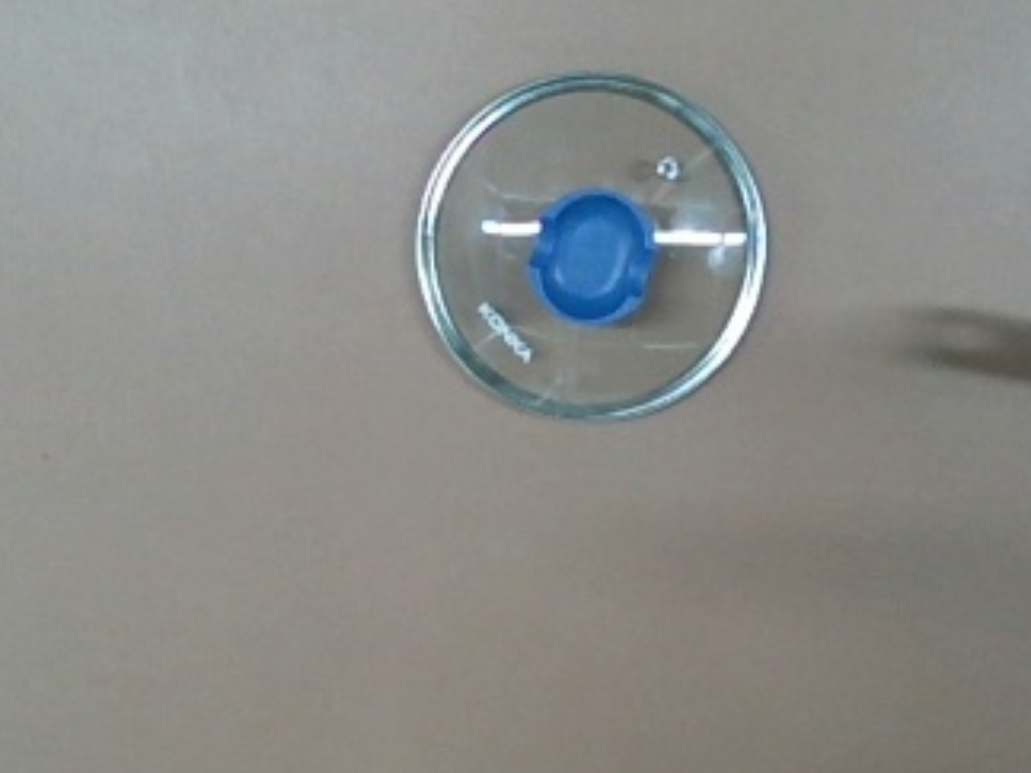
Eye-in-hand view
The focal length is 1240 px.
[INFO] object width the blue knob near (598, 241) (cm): 5.2
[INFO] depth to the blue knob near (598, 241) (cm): 56.2
